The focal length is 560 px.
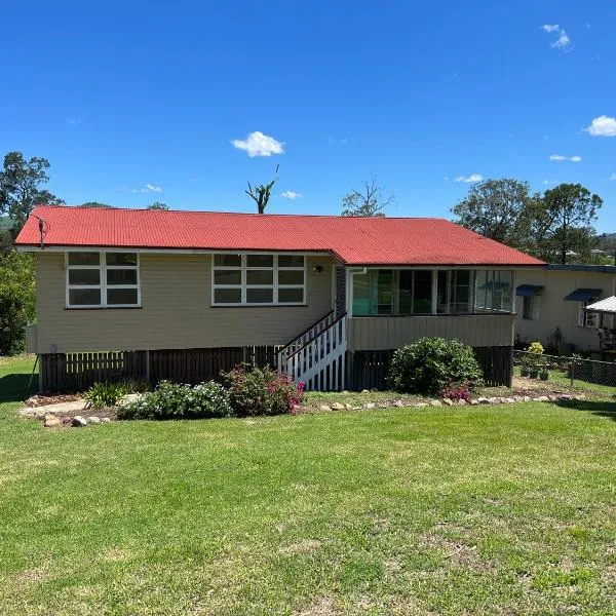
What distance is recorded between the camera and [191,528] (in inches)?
195

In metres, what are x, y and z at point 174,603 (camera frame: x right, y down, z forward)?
(-0.90, 1.99, 3.76)

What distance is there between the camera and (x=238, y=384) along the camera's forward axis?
1066 centimetres

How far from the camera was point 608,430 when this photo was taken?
8828 mm

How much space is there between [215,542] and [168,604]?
90 centimetres

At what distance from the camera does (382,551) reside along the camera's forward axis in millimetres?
4371

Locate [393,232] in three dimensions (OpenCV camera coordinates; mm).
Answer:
(2557, -2251, 16609)

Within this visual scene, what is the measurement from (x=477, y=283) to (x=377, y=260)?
3.78 meters

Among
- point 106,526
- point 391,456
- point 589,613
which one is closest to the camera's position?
point 589,613

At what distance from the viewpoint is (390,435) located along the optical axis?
27.5ft

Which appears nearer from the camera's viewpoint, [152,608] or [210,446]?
[152,608]

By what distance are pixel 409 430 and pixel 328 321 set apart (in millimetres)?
6325

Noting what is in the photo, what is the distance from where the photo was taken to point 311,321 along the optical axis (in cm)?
1483

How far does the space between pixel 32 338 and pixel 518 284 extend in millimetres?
19903

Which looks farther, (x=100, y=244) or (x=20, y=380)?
(x=20, y=380)

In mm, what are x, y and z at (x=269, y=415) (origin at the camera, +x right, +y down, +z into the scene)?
(-725, 2022, 10492)

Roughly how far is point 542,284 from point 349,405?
51.1 ft

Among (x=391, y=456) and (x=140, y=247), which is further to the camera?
(x=140, y=247)

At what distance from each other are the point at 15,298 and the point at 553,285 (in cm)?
2106

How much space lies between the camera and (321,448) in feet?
25.0

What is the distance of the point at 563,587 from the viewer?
3.81 meters

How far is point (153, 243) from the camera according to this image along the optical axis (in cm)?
1298

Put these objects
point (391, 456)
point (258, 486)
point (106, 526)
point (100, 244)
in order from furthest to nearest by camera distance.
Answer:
1. point (100, 244)
2. point (391, 456)
3. point (258, 486)
4. point (106, 526)
